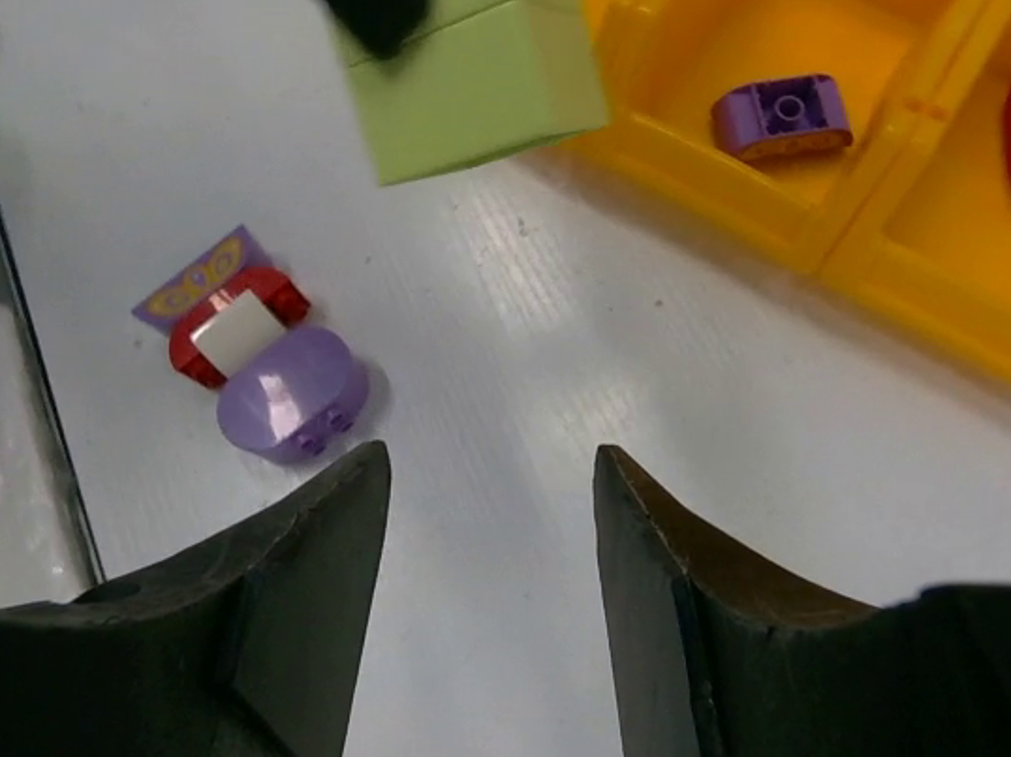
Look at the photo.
To place the yellow-green lego located at <493, 79> at the purple brick located at <786, 117>, the robot would have to move it horizontally to the right in the image.
the depth move for the purple brick located at <786, 117> to reach the yellow-green lego located at <493, 79>, relative to the camera, is closer
